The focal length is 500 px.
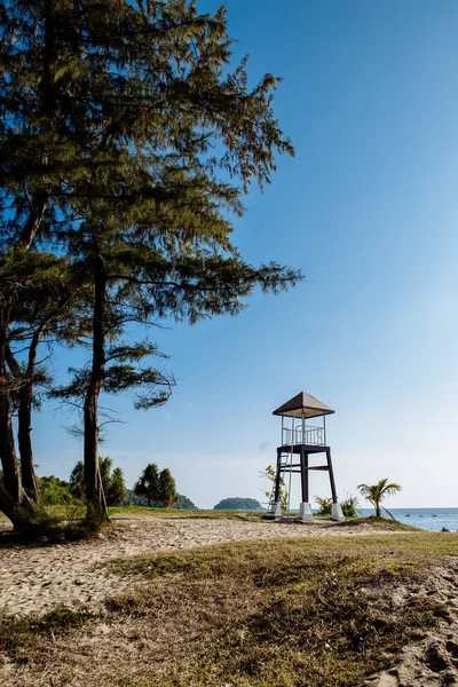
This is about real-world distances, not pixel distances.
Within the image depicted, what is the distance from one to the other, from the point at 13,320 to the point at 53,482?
12.8 meters

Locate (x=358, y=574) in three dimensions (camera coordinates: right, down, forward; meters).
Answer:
(1.41, 2.50, 5.36)

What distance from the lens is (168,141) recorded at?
36.7ft

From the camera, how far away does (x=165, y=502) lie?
2462 cm

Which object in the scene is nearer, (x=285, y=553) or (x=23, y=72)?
(x=285, y=553)

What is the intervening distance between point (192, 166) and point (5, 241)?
175 inches

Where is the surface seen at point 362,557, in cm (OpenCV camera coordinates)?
(173, 277, 643)

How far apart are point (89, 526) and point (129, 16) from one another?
10.4m

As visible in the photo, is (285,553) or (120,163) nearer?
(285,553)

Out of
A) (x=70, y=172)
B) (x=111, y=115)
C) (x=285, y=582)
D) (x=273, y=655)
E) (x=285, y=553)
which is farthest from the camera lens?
(x=111, y=115)

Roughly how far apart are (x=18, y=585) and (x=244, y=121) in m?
9.04

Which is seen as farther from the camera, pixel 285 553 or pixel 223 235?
pixel 223 235

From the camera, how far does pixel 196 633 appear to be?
14.8 ft

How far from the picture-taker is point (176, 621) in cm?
482

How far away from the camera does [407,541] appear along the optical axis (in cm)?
915

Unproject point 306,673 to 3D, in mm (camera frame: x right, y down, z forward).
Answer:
(536, 2290, 3434)

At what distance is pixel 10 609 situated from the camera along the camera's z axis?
5.13 m

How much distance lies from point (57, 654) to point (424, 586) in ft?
11.0

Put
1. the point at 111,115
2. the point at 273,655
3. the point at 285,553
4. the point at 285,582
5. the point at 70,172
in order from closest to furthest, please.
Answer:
the point at 273,655
the point at 285,582
the point at 285,553
the point at 70,172
the point at 111,115

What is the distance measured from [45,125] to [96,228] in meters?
2.23

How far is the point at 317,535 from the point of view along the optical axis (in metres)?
10.6

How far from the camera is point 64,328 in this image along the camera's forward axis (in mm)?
12484

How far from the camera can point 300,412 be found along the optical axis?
18969 mm
